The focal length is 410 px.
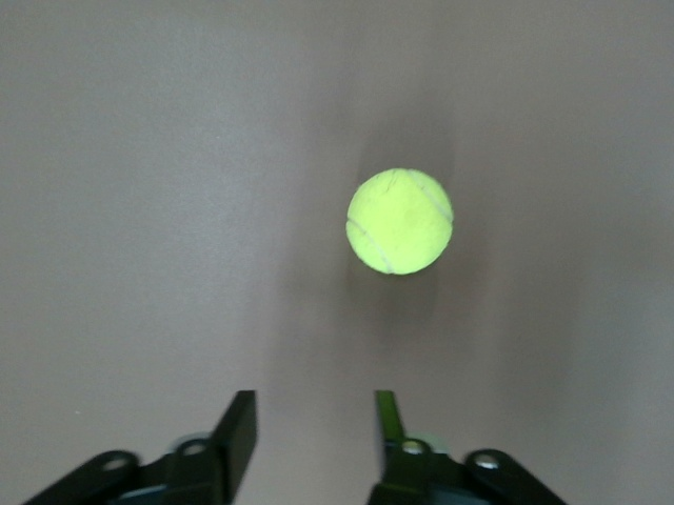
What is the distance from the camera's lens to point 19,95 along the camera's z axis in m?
0.26

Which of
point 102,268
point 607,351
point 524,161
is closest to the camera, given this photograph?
point 102,268

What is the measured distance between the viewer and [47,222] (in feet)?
0.86

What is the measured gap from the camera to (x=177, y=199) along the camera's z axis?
27.1cm

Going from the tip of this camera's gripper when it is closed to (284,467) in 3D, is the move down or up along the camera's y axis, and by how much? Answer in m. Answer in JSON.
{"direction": "down", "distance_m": 0.091}

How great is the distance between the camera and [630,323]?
314 mm

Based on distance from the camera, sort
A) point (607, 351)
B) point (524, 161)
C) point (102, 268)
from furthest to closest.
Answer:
point (607, 351) → point (524, 161) → point (102, 268)

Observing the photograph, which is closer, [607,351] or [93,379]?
[93,379]

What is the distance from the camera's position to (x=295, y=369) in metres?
0.29

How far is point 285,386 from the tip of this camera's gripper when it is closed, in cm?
13.2

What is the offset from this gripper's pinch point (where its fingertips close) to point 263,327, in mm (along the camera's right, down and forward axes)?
(-43, -13, 120)

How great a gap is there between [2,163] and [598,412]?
18.08 inches

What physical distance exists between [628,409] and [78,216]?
429 millimetres

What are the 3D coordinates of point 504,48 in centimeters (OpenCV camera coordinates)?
(11.6, -14.6, 28.4)

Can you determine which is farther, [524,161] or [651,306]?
[651,306]

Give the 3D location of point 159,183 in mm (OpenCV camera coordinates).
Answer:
(-119, -49, 268)

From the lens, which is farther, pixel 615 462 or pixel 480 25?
pixel 615 462

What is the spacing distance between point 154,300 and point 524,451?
29.8 centimetres

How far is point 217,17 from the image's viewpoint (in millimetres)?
263

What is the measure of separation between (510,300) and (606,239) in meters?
0.09

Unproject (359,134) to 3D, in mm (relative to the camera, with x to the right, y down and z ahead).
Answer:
(13, -84, 279)

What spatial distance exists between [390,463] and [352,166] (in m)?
0.21

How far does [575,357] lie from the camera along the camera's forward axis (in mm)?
311

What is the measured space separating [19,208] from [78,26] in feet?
0.40

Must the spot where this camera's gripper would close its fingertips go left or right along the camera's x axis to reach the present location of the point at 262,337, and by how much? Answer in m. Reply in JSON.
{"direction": "left", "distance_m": 0.044}

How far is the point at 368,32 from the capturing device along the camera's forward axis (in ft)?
0.90

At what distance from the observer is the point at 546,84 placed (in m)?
0.29
